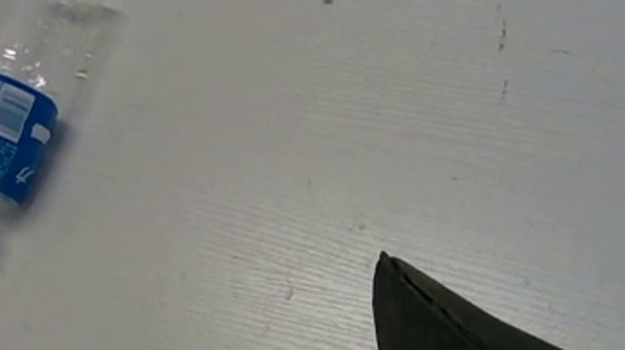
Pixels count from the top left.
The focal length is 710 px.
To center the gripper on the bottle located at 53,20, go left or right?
left
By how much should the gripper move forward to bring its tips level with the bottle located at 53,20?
0.353 m
